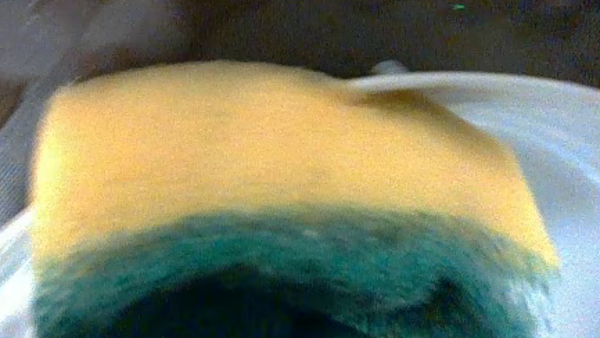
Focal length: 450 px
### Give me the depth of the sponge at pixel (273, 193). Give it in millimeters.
The range from the camera to the sponge at pixel (273, 193) is 72 millimeters.

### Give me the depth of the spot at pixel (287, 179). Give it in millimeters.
The range from the camera to the spot at pixel (287, 179) is 72 millimeters.

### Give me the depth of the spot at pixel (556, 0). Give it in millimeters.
The range from the camera to the spot at pixel (556, 0) is 83 millimeters.

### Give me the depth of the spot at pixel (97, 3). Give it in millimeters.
The range from the camera to the spot at pixel (97, 3) is 67 millimeters.

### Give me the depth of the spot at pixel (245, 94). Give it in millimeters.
The range from the camera to the spot at pixel (245, 94) is 73 millimeters.

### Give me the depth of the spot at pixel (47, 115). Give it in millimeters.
The range from the camera to the spot at pixel (47, 115) is 73 millimeters.

